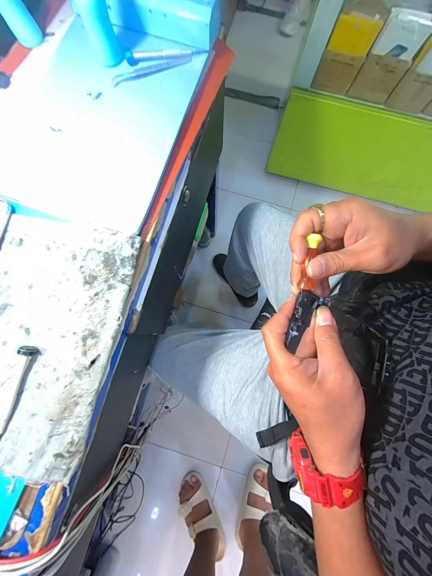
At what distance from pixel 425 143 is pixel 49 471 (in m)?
1.309

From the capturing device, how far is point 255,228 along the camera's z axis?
1.851 feet

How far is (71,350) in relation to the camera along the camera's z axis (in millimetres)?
272

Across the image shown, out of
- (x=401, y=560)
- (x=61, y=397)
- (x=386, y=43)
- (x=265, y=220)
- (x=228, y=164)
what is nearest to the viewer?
(x=401, y=560)

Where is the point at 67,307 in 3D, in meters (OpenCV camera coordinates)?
(-0.179, 0.023, 0.281)

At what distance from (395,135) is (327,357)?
3.365 feet

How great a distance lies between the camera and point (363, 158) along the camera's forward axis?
3.159 feet

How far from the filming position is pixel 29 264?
0.950 ft

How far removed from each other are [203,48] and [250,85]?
4.350 feet

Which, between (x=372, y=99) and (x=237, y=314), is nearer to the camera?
(x=372, y=99)

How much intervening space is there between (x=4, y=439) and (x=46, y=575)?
15.6cm

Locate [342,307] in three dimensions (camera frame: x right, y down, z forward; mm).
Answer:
(196, 30, 362)

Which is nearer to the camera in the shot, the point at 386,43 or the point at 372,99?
the point at 386,43

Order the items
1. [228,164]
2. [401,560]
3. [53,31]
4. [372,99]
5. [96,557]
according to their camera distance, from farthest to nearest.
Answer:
[228,164] → [96,557] → [372,99] → [53,31] → [401,560]

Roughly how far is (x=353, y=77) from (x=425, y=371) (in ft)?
2.915

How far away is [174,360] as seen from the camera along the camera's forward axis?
0.510m

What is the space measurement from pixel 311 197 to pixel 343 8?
2.270 ft

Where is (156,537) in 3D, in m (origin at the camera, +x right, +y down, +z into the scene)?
(-0.269, 1.119, 1.048)

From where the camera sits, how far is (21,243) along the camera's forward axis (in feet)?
0.960

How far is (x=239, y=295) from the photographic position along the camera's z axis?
1.003 metres

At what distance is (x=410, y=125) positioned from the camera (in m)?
0.786

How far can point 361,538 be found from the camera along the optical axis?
0.688 ft

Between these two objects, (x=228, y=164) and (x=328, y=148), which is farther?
(x=228, y=164)
